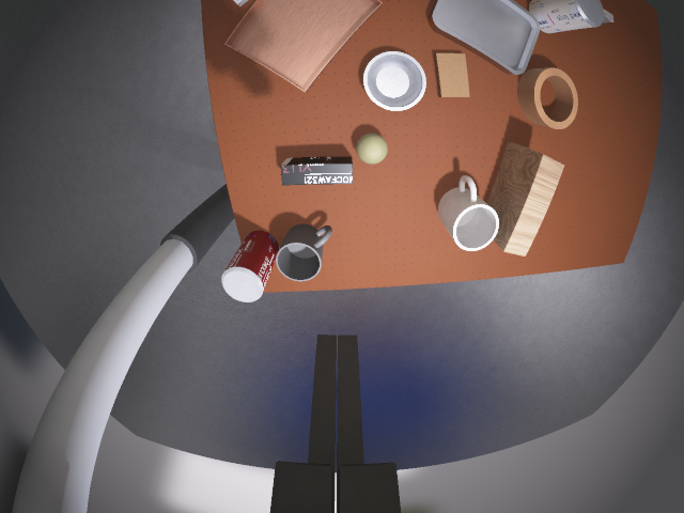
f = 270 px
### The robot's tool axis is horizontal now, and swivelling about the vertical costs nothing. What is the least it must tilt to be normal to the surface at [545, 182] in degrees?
90

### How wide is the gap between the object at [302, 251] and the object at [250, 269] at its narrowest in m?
0.011

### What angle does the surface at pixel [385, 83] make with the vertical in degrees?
90

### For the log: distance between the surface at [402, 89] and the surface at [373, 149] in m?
0.107

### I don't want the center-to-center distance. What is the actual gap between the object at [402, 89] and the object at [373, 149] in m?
0.039

